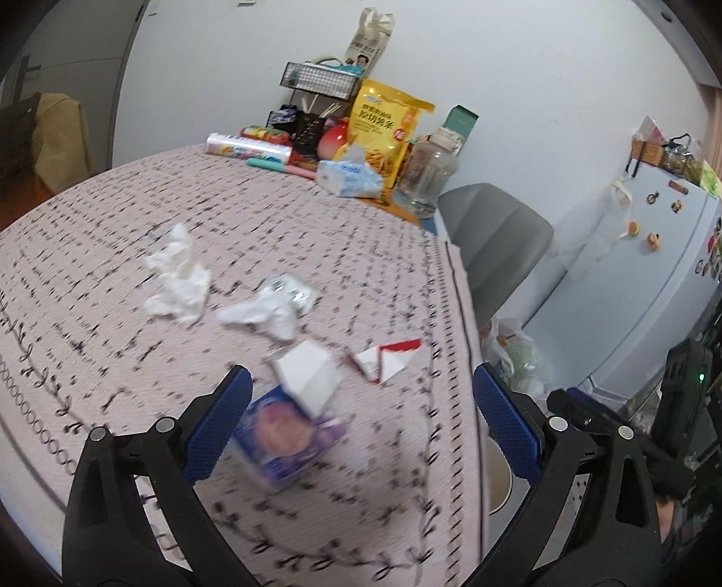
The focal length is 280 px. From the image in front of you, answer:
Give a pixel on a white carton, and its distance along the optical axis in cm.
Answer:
(309,377), 16.3 cm

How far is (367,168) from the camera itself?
588 millimetres

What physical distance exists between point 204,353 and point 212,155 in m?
0.519

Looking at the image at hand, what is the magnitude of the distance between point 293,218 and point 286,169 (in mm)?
221

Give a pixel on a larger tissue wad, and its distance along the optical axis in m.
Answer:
(178,280), 0.187 m

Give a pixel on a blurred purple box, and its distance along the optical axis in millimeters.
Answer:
(284, 438), 143 millimeters

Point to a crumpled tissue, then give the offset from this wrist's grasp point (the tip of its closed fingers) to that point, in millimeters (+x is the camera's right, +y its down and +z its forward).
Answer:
(266, 314), offset (-68, -17, 64)

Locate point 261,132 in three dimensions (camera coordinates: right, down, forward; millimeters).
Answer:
(-235, -373, 552)

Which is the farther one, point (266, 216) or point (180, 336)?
point (266, 216)

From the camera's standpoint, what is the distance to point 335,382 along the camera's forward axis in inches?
7.17

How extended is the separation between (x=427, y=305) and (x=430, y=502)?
247mm

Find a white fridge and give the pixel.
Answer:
(632, 271)

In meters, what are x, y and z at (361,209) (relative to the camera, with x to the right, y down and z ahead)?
(0.001, -0.160, 0.539)

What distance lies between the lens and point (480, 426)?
23.1cm

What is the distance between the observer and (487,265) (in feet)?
2.701

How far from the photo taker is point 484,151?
869mm

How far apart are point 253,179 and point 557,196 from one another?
1.100 metres

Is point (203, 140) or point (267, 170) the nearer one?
point (267, 170)

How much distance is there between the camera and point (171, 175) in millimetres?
373

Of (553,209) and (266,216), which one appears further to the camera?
(553,209)

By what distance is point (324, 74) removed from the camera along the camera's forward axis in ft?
2.285

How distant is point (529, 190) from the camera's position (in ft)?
2.954

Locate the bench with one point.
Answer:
(90,271)
